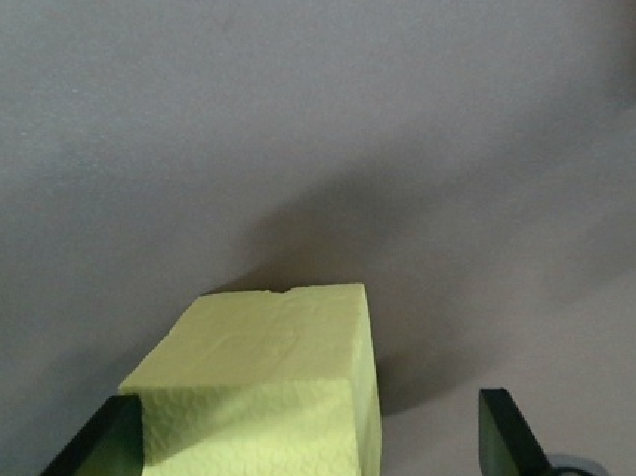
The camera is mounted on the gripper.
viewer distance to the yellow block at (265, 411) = 13.6 cm
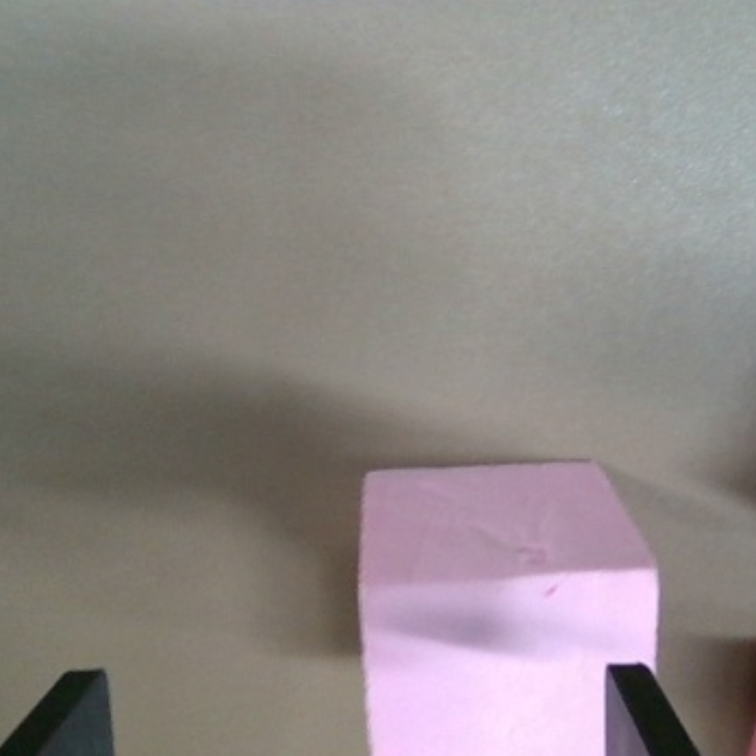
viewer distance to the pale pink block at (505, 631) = 17.7 cm
